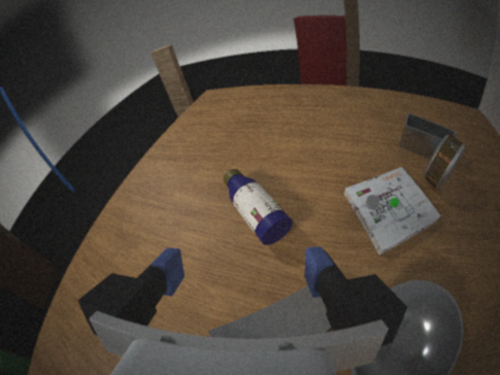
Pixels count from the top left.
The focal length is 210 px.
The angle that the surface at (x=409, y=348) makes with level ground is 3°.
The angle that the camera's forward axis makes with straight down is 42°.
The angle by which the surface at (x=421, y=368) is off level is 51°.
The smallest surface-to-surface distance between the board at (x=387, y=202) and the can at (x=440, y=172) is 2cm.
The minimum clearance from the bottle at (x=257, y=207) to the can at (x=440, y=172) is 22cm.
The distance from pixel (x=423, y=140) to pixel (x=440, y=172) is 10cm.
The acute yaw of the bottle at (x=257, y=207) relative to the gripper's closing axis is 59°.
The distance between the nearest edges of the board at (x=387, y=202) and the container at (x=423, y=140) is 7cm.
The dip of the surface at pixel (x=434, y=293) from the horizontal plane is 76°.
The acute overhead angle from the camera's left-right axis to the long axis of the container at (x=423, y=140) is 41°.
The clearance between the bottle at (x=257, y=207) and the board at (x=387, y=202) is 9cm.
